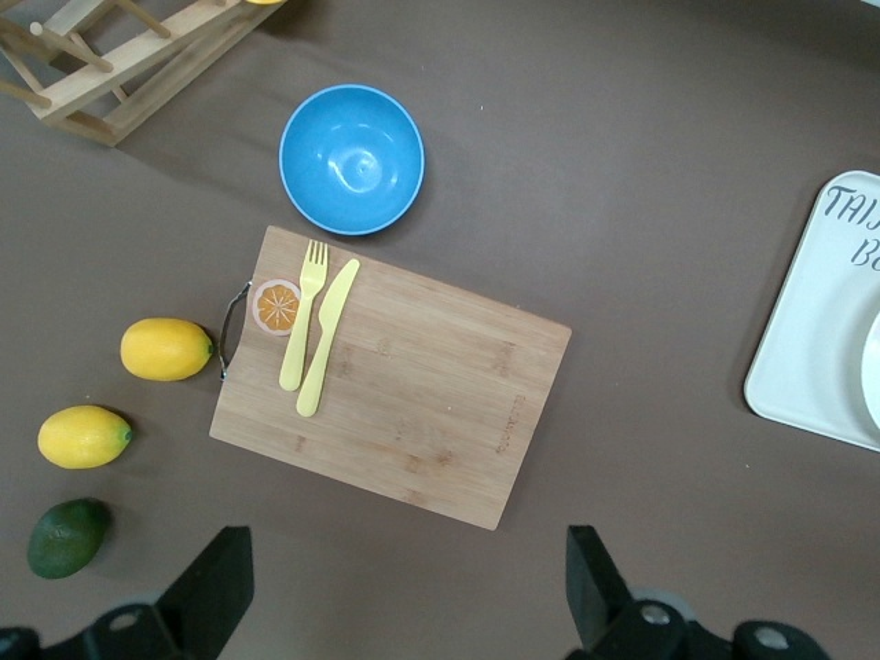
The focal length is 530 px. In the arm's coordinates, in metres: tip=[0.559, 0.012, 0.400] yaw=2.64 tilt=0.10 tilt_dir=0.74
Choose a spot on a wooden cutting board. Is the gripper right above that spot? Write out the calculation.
Wooden cutting board: at (442, 371)
Spot straight below the gripper: (446, 328)
Error right in the picture ≈ -0.006 m
Error up in the picture ≈ -0.045 m
Picture right, in the arm's axes = (cos(yaw), sin(yaw)) = (cos(2.64), sin(2.64)) = (-0.877, 0.481)
Picture up, in the arm's axes = (-sin(yaw), cos(yaw)) = (-0.481, -0.877)
Move = error right * picture right + error up * picture up = -0.006 * (-0.877, 0.481) + (-0.045) * (-0.481, -0.877) = (0.027, 0.037) m
Target = tip + move = (0.559, 0.012) + (0.027, 0.037) = (0.586, 0.049) m
Distance to move = sqrt(0.027^2 + 0.037^2) = 0.046 m
Lined up (within 0.02 m)? 0.046 >= 0.02, so no
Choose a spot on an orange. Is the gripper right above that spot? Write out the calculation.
Orange: at (277, 299)
Spot straight below the gripper: (446, 328)
Error right in the picture ≈ -0.173 m
Error up in the picture ≈ 0.034 m
Picture right, in the arm's axes = (cos(yaw), sin(yaw)) = (cos(2.64), sin(2.64)) = (-0.877, 0.481)
Picture up, in the arm's axes = (-sin(yaw), cos(yaw)) = (-0.481, -0.877)
Move = error right * picture right + error up * picture up = -0.173 * (-0.877, 0.481) + 0.034 * (-0.481, -0.877) = (0.135, -0.113) m
Target = tip + move = (0.559, 0.012) + (0.135, -0.113) = (0.694, -0.101) m
Distance to move = sqrt(0.135^2 + (-0.113)^2) = 0.176 m
Lined up (within 0.02 m)? 0.176 >= 0.02, so no
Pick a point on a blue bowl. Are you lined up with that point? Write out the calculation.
Blue bowl: at (352, 151)
Spot straight below the gripper: (446, 328)
Error right in the picture ≈ -0.089 m
Error up in the picture ≈ 0.178 m
Picture right, in the arm's axes = (cos(yaw), sin(yaw)) = (cos(2.64), sin(2.64)) = (-0.877, 0.481)
Picture up, in the arm's axes = (-sin(yaw), cos(yaw)) = (-0.481, -0.877)
Move = error right * picture right + error up * picture up = -0.089 * (-0.877, 0.481) + 0.178 * (-0.481, -0.877) = (-0.008, -0.199) m
Target = tip + move = (0.559, 0.012) + (-0.008, -0.199) = (0.551, -0.187) m
Distance to move = sqrt((-0.008)^2 + (-0.199)^2) = 0.199 m
Lined up (within 0.02 m)? 0.199 >= 0.02, so no
